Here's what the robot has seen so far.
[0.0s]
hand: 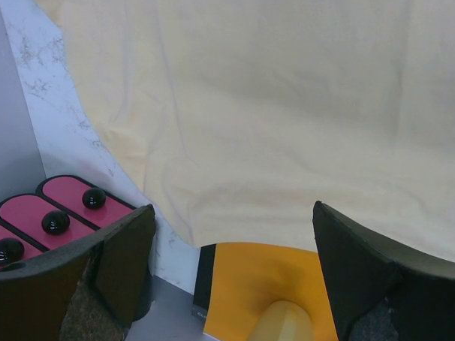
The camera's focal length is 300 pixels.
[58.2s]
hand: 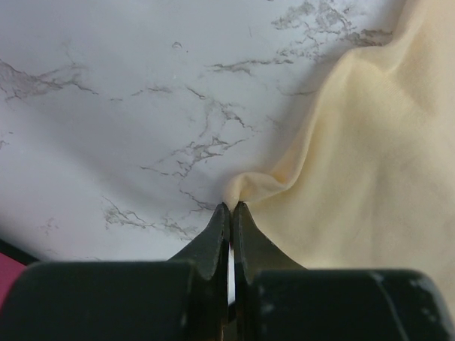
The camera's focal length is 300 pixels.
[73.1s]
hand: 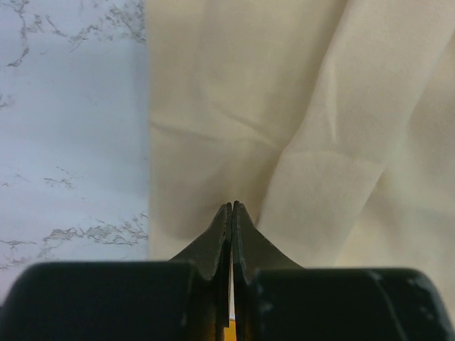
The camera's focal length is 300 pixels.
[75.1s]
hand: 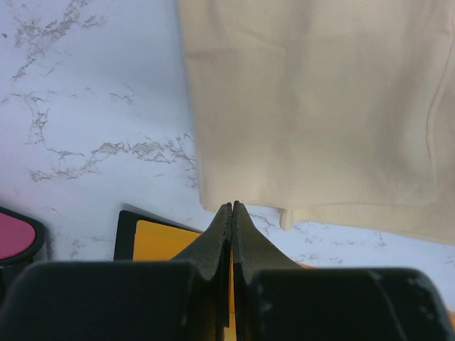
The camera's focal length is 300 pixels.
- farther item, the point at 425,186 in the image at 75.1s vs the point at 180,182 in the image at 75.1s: the point at 180,182 in the image at 75.1s
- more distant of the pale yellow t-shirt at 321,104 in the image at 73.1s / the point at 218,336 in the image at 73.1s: the pale yellow t-shirt at 321,104 in the image at 73.1s
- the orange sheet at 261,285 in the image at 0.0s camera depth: 0.380 meters
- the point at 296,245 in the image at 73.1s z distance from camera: 0.156 meters
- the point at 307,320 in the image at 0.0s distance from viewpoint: 0.354 meters
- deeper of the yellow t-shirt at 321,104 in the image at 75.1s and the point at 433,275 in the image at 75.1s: the point at 433,275 in the image at 75.1s
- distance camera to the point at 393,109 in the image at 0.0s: 0.227 meters
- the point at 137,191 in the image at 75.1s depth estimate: 0.268 meters
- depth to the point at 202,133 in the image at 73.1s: 0.150 meters
